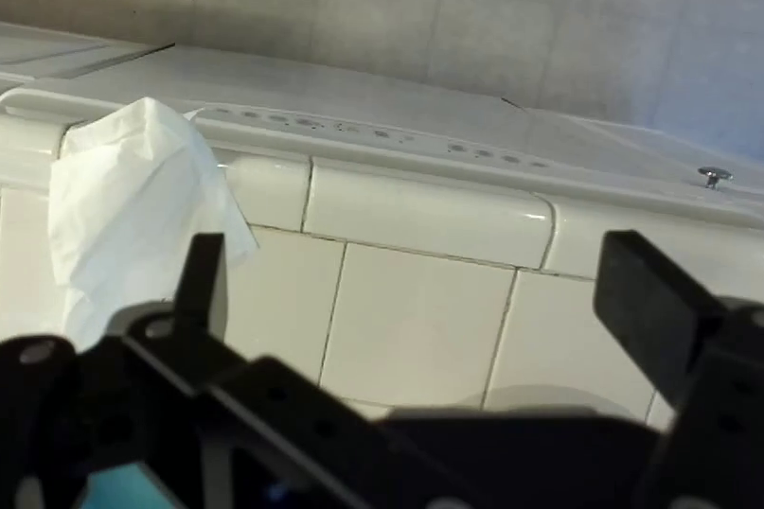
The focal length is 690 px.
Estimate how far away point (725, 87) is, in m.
1.316
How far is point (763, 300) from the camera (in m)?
0.450
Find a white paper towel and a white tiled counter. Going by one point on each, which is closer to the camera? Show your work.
White paper towel: pixel (138, 205), depth ≈ 39.5 cm
White tiled counter: pixel (414, 319), depth ≈ 45.2 cm
Compare the depths: 39.5 < 45.2
Answer: white paper towel
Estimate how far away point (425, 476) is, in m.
0.074
